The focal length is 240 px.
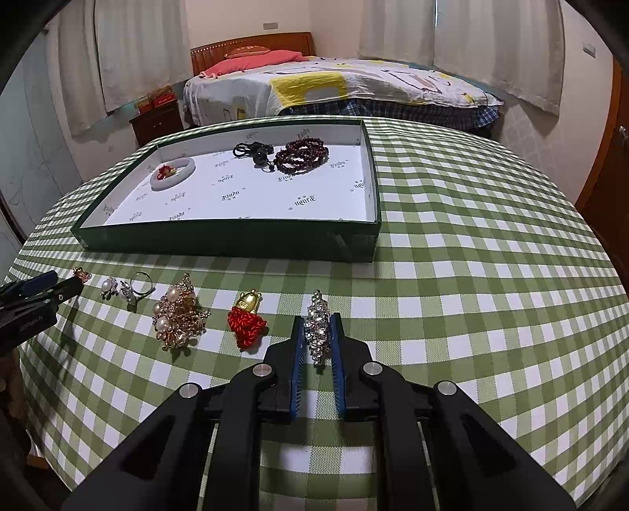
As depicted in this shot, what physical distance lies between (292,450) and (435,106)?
1077 mm

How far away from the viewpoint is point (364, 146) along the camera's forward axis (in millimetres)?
239

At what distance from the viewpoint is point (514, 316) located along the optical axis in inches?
4.83

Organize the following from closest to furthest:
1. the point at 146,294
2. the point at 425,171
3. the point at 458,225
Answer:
the point at 146,294, the point at 458,225, the point at 425,171

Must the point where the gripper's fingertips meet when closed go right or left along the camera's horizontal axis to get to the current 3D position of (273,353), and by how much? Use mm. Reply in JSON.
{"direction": "left", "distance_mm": 18}

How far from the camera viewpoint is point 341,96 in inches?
21.55

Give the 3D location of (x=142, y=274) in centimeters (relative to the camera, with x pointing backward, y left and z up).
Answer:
(-16.4, 14.8, -0.9)

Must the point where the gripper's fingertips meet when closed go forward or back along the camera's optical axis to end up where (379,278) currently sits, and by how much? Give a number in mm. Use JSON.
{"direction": "forward", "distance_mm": 24}

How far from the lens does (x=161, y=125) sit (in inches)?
60.68

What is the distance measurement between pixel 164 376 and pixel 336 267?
133mm

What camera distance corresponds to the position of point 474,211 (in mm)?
197

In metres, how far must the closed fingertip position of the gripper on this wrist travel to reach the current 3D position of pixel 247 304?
0.045

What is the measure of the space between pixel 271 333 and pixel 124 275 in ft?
0.502

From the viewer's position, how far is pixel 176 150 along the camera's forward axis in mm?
311

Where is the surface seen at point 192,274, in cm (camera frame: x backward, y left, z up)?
(-16.2, 9.3, -0.9)

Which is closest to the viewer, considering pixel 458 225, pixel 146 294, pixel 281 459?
pixel 281 459

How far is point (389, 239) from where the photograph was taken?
0.176 metres

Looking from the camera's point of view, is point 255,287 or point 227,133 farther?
point 227,133

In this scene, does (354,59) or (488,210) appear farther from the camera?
(354,59)

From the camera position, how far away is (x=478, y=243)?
16.8 centimetres

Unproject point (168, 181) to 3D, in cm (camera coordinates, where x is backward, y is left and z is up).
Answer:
(-25.2, 18.9, 10.5)

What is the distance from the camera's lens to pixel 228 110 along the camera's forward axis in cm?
73.5

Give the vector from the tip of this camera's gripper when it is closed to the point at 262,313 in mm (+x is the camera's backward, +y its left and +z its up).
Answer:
(-11, 34, 7)

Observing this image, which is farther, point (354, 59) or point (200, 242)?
point (354, 59)

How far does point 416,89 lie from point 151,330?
99.3cm

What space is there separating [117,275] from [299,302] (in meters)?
0.175

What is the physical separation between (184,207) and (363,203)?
7.07 inches
